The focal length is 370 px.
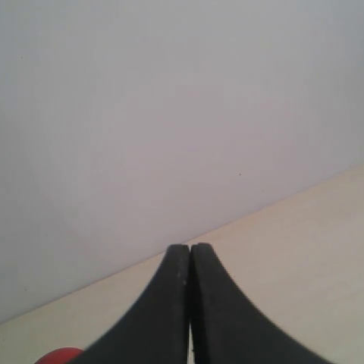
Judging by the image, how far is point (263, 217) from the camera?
66.2cm

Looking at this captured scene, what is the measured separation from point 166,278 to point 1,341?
0.71m

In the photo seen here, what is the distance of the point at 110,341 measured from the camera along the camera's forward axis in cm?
6.9

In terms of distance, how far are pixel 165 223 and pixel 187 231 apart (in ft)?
0.15

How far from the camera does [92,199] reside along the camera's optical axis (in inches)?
25.20

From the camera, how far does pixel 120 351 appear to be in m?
0.07

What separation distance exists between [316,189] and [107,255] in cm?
39.7

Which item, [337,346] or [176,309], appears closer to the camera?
[176,309]

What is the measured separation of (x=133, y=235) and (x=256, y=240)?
22.3 cm

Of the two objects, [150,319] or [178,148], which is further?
[178,148]

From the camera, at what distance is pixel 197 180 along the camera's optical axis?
0.65 meters

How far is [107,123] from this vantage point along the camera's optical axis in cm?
58.6

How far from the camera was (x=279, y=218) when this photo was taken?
635mm

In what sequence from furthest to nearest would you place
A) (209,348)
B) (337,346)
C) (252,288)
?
1. (252,288)
2. (337,346)
3. (209,348)

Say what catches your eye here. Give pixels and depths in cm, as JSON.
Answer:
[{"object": "pale wall", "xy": [173, 114], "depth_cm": 59.3}]

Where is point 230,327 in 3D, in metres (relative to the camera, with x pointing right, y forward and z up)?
(0.009, 0.073, -0.028)

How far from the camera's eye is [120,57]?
1.788ft

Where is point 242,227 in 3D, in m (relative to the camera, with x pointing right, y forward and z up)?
(0.107, 0.663, -0.080)
